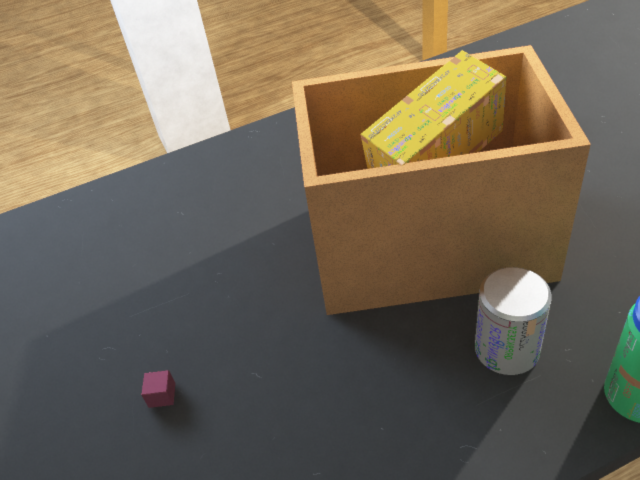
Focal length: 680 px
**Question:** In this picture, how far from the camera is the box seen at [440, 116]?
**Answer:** Roughly 73.8 centimetres from the viewpoint.

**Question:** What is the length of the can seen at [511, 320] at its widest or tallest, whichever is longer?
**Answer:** I'd say 12.5 centimetres.

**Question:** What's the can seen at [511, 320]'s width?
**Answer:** Around 7.0 centimetres, I'd say.

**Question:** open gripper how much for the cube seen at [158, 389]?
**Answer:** Something like 3.6 centimetres.

